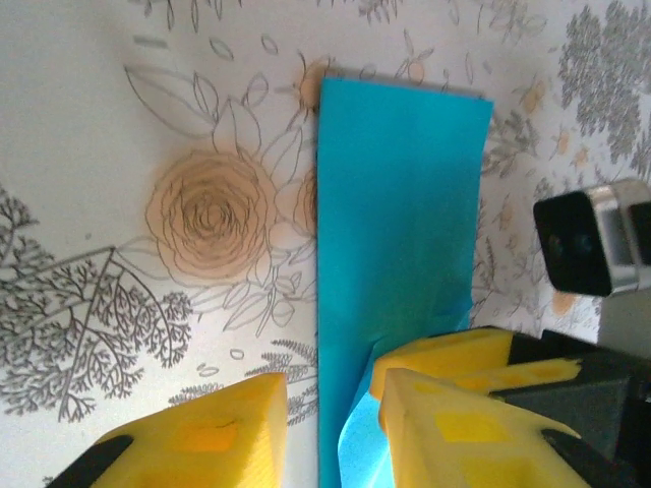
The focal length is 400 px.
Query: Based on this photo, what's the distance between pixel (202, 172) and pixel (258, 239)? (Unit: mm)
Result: Roughly 28 mm
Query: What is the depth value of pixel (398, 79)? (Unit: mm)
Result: Roughly 152 mm
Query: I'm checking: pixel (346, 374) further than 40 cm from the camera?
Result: No
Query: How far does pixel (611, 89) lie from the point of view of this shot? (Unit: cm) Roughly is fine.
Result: Roughly 27 cm
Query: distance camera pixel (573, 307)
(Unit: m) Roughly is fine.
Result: Roughly 0.29 m
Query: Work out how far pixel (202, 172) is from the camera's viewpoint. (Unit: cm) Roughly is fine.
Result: Roughly 11 cm
